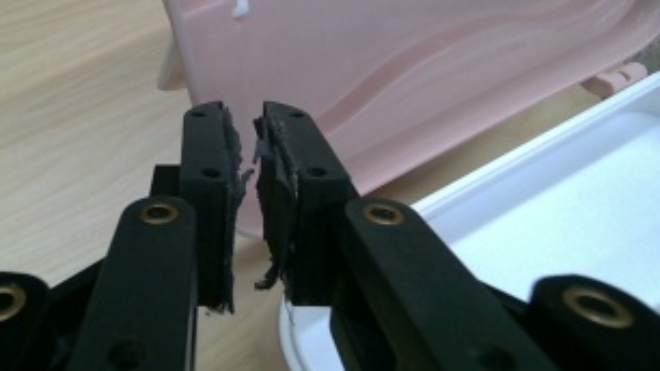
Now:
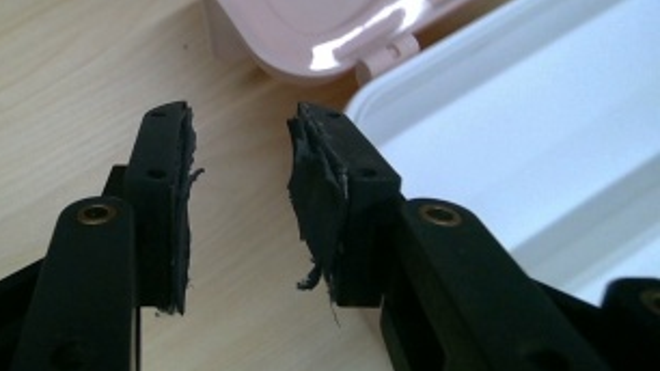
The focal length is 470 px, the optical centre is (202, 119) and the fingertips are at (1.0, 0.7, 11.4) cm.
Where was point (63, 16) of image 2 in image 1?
[48, 140]
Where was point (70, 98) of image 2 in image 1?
[42, 222]
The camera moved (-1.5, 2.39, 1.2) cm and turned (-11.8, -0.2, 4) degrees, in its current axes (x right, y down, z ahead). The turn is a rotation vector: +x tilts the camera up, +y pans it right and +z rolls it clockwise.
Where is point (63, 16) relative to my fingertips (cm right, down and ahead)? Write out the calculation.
In image 1: (48, 140)
Lens distortion: small
With the camera's turn undone = (48, 140) rotated by (11.8, 0.2, -4) degrees = (47, 53)
Shift in y = 53 − 16 = 37 px
Pixels from centre = 53 − 119 = -66 px
Depth = (focal length × move down − pixels from centre × move ahead) / shift = (470 × 2.39 − (-66) × 1.2) / 37 = (1123.3 − (-79.2)) / 37 = 1202.5 / 37 = 32.5 cm
Right of the camera = (x − centre x) × depth / focal length = (63 − 202) × 32.5 / 470 = -9.6 cm
Down from the camera = (y − centre y) × depth / focal length = (16 − 119) × 32.5 / 470 = -7.1 cm
Offset = (right, down, depth) − fingertips = (-9.6, -7.1, 32.5) − (1.0, 0.7, 11.4) = (-10.6, -7.8, 21.1) cm
Is that point where the fingertips would close? no
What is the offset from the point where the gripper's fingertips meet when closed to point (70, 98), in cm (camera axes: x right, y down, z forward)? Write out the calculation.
In image 1: (42, 222)
Lens distortion: small
With the camera's turn undone = (42, 222) rotated by (11.8, 0.2, -4) degrees = (52, 134)
Shift in y = 134 − 98 = 36 px
Pixels from centre = 134 − 119 = 15 px
Depth = (focal length × move down − pixels from centre × move ahead) / shift = (470 × 2.39 − 15 × 1.2) / 36 = (1123.3 − 18) / 36 = 1105.3 / 36 = 30.7 cm
Right of the camera = (x − centre x) × depth / focal length = (70 − 202) × 30.7 / 470 = -8.6 cm
Down from the camera = (y − centre y) × depth / focal length = (98 − 119) × 30.7 / 470 = -1.4 cm
Offset = (right, down, depth) − fingertips = (-8.6, -1.4, 30.7) − (1.0, 0.7, 11.4) = (-9.6, -2.1, 19.3) cm
Is that point where the fingertips would close? no
